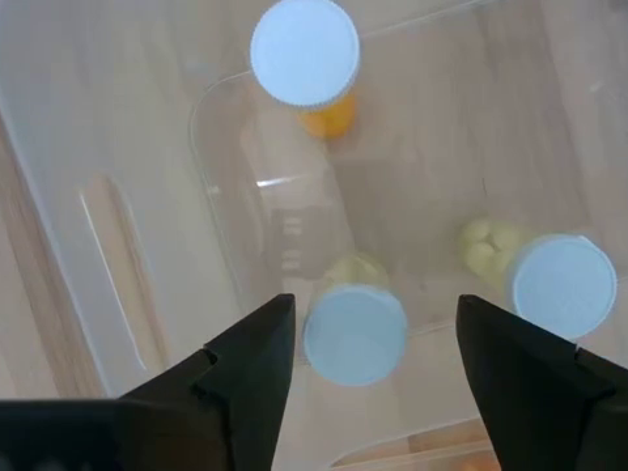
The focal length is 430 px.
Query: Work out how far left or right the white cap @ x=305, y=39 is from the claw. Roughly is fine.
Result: 2 centimetres left
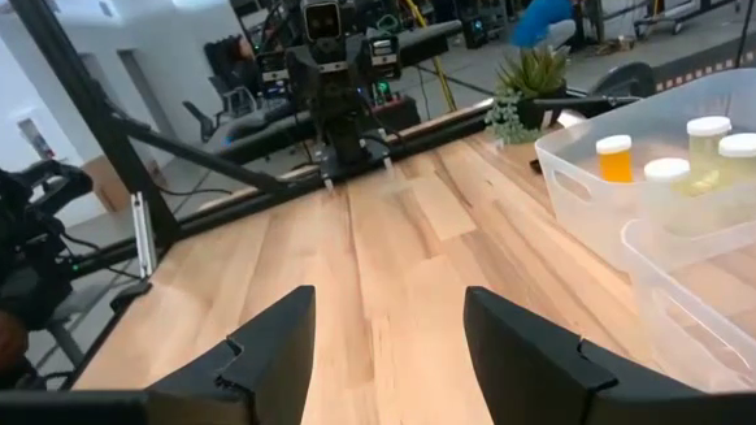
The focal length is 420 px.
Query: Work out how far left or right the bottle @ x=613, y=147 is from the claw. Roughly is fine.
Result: 21 centimetres right
